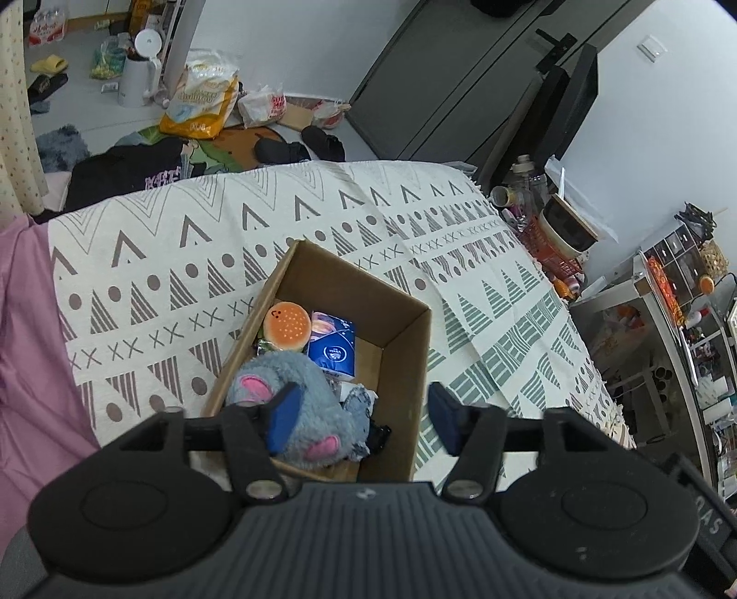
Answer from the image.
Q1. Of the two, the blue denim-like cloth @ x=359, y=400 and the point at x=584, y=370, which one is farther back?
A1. the point at x=584, y=370

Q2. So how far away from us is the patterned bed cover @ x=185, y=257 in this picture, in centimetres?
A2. 33.9 cm

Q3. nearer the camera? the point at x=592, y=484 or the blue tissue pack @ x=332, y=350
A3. the point at x=592, y=484

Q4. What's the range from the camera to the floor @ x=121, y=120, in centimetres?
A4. 86.9 cm

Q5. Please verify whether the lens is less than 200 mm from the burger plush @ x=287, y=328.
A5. no

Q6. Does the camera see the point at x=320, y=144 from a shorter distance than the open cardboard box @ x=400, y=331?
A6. no

